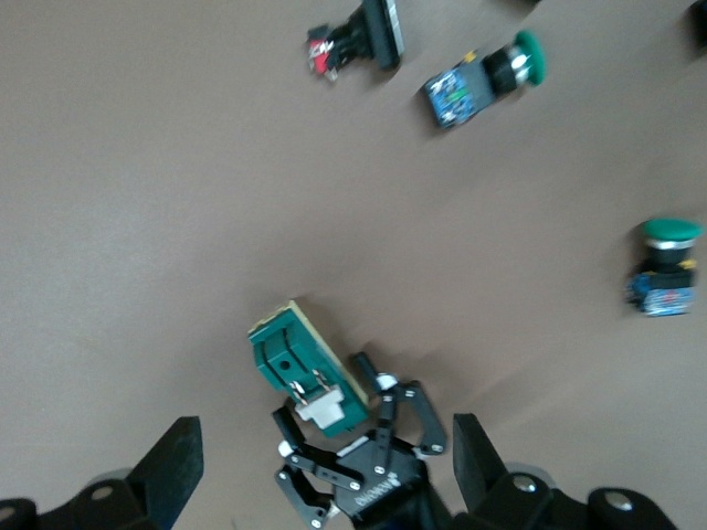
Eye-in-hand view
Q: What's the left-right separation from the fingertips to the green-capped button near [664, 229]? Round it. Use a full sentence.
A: The left/right displacement of the green-capped button near [664, 229] relative to the tool tip is 25 cm to the right.
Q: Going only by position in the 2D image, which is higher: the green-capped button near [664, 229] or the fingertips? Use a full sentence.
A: In the 2D image, the green-capped button near [664, 229] appears higher than the fingertips.
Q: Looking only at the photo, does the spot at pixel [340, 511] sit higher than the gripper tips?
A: No.
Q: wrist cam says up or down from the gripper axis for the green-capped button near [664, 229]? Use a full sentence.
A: From the wrist cam's viewpoint, getting the tool on the green-capped button near [664, 229] means going up.
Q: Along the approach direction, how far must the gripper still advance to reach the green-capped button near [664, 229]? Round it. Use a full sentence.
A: Looking down the gripper's axis, the fingertips are behind the green-capped button near [664, 229] by 17 cm.
